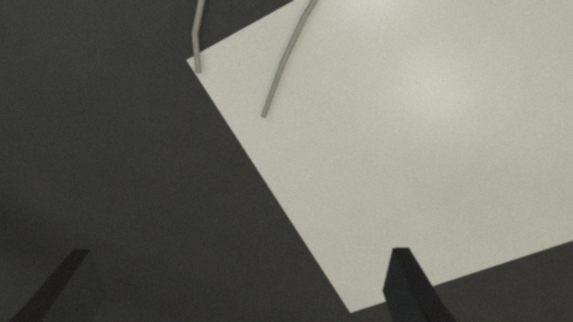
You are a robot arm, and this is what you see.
**gripper has to go right for the spot at pixel (98,85)? Yes or no?**
no

**gripper has to go right for the spot at pixel (24,273)? Yes or no?**
no

**gripper has to go right for the spot at pixel (107,289)? Yes or no?**
no

**In this picture, how far from the camera is the spot at pixel (98,85) (meters)?**
It's about 0.285 meters away.

**How far forward is the spot at pixel (24,273), measured from the fingertips along where the gripper points (meters)?**
0.214 meters from the fingertips.

**In the eye-in-hand camera, how far vertically is the spot at pixel (24,273) from the gripper's approach line (meters)?**
About 0.233 meters down.

